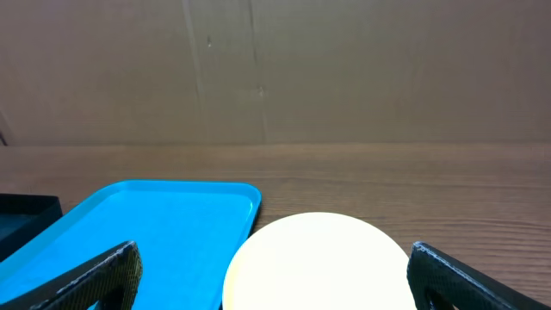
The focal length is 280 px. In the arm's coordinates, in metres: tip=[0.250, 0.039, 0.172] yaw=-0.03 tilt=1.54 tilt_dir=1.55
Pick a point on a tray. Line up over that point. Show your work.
Tray: pixel (155, 225)
Where the gripper would land: below the picture
Gap right in the picture: about -0.196 m
Gap up in the picture: about 0.253 m
Picture right, in the arm's axes = (cos(yaw), sin(yaw)) = (cos(-0.03), sin(-0.03)) = (1.000, -0.030)
Picture up, in the arm's axes = (-sin(yaw), cos(yaw)) = (0.030, 1.000)
Move = gap right * picture right + gap up * picture up = -0.196 * (1.000, -0.030) + 0.253 * (0.030, 1.000) = (-0.188, 0.259) m
Goal = tip + move = (0.250, 0.039) + (-0.188, 0.259) = (0.062, 0.298) m
Distance to move = sqrt((-0.188)^2 + 0.259^2) = 0.320 m
Lined up before the move (within 0.02 m)? 0.320 >= 0.02, so no
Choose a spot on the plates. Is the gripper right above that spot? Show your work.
Plates: pixel (314, 257)
Where the gripper would land: below the picture
Gap right in the picture: about 0.029 m
Gap up in the picture: about 0.163 m
Picture right, in the arm's axes = (cos(yaw), sin(yaw)) = (cos(-0.03), sin(-0.03)) = (1.000, -0.030)
Picture up, in the arm's axes = (-sin(yaw), cos(yaw)) = (0.030, 1.000)
Move = gap right * picture right + gap up * picture up = 0.029 * (1.000, -0.030) + 0.163 * (0.030, 1.000) = (0.034, 0.162) m
Goal = tip + move = (0.250, 0.039) + (0.034, 0.162) = (0.284, 0.201) m
Distance to move = sqrt(0.034^2 + 0.162^2) = 0.166 m
Lined up (within 0.02 m)? 0.166 >= 0.02, so no
